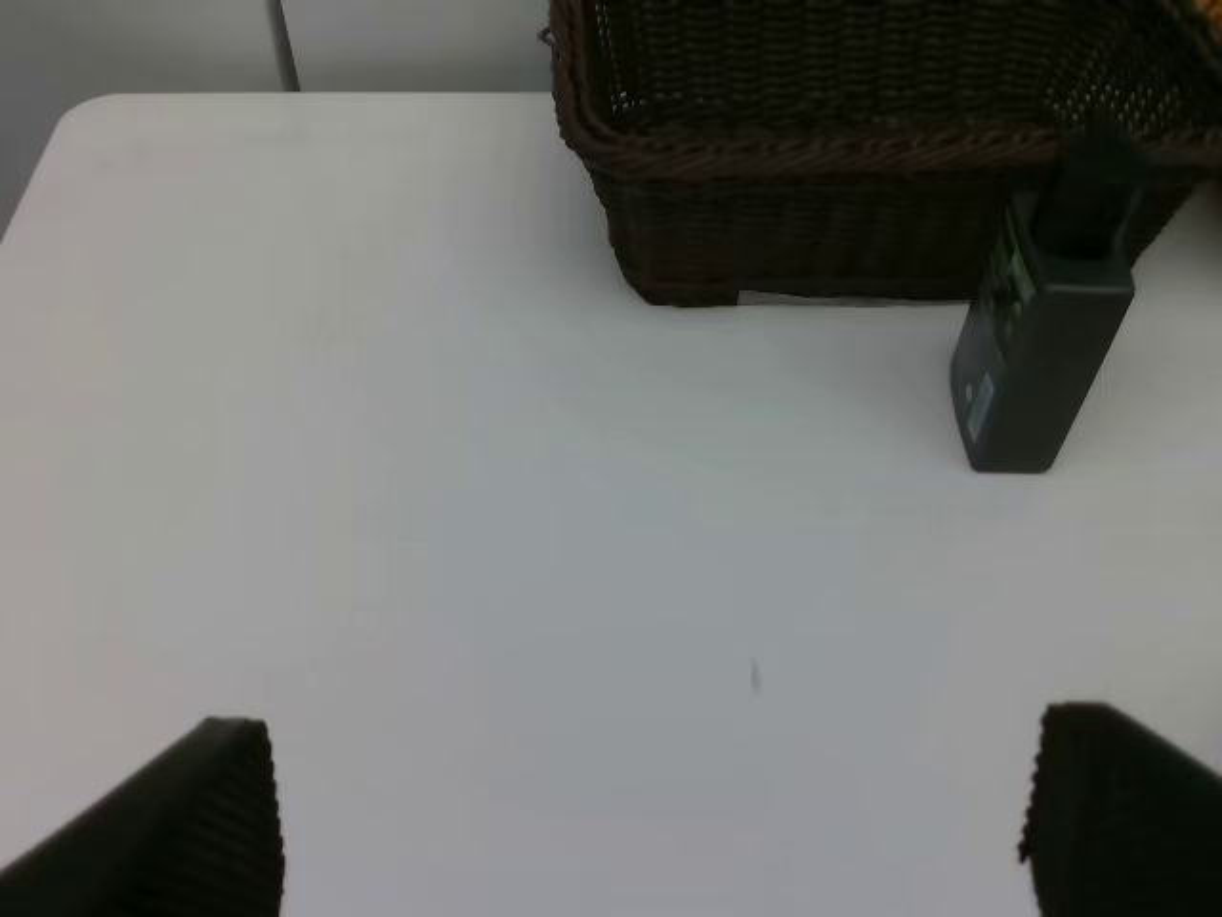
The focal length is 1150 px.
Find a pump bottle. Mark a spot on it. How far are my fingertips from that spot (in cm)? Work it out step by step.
Where the fingertips would meet: pixel (652, 748), depth ≈ 12.4 cm
Pump bottle: pixel (1041, 344), depth ≈ 42.0 cm
Forward = object depth - fingertip depth = 42.0 - 12.4 = 29.6 cm
Right of the fingertips ≈ 14.8 cm
Down from the fingertips ≈ -7.4 cm
Straight-line distance = √(forward² + right² + down²) = √(29.6² + 14.8² + (-7.4)²) = 33.9 cm
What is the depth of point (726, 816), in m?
0.381
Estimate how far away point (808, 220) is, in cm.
49.0
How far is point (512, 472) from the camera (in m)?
0.473
